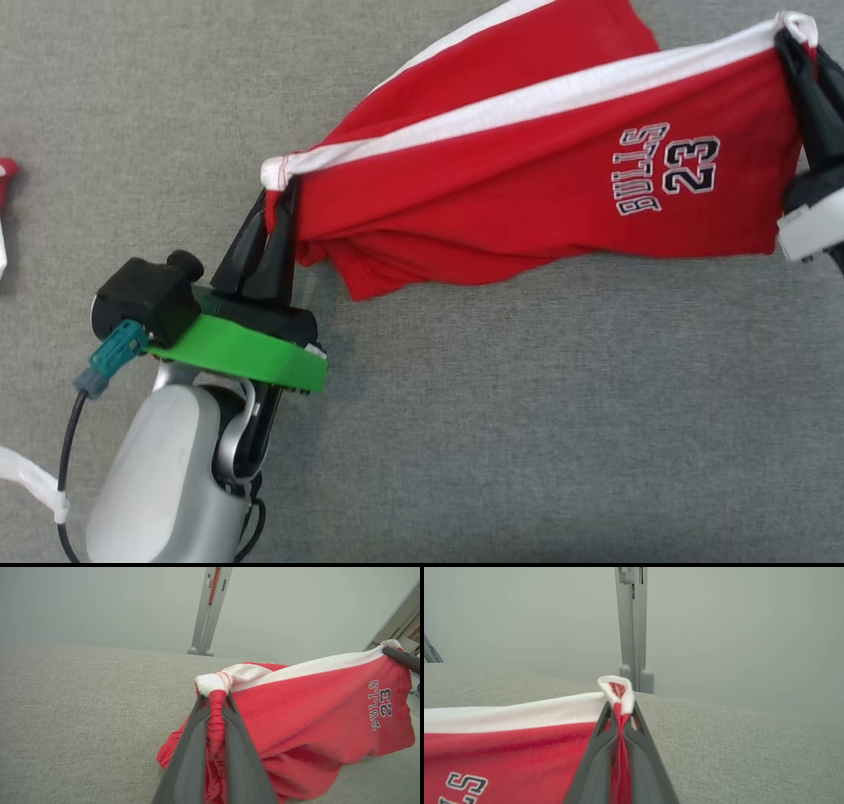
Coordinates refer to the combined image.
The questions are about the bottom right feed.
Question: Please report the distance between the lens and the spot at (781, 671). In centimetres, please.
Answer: 49.5

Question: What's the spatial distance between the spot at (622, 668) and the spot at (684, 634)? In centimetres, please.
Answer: 20.7

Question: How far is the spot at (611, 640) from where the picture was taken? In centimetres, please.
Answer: 59.8

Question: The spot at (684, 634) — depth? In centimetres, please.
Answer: 51.6

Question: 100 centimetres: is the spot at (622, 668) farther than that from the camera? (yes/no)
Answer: No

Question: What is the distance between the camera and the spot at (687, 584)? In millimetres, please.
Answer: 452

